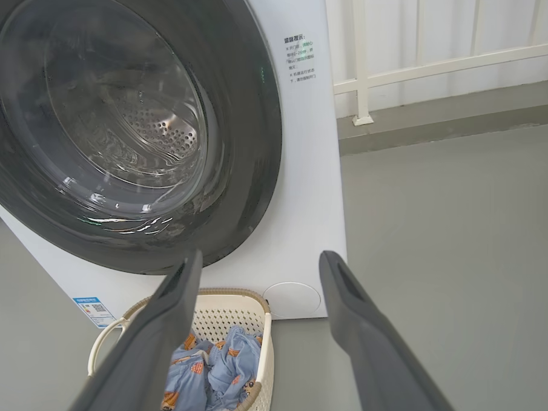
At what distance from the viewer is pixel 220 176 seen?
1.257 ft

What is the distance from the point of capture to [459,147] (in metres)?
1.04

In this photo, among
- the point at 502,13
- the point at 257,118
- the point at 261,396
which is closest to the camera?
the point at 257,118

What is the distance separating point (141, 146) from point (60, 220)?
0.565ft

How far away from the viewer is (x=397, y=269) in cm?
65.6

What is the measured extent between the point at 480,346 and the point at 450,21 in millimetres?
1044

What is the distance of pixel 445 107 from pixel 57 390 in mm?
1467

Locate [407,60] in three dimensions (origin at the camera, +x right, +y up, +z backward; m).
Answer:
(0.482, 0.527, -1.118)

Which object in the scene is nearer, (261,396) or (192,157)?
(261,396)

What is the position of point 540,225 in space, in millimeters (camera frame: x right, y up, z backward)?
(583, -44, -679)

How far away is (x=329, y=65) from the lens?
0.33 m

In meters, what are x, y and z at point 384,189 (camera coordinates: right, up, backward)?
(0.329, 0.046, -0.923)

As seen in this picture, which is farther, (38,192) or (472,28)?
(472,28)

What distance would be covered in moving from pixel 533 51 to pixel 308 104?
1.15 meters

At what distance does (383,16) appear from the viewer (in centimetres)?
104.8

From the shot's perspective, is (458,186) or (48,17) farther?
(458,186)

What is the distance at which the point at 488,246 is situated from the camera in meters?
0.66

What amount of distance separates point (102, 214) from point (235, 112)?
28.7 cm

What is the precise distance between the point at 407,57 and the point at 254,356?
3.732 ft

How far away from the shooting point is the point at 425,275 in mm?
628

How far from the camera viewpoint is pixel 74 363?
1.967ft

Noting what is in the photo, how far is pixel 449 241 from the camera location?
2.287ft

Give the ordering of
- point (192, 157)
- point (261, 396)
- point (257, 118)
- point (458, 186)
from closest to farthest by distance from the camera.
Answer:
point (257, 118) → point (261, 396) → point (192, 157) → point (458, 186)
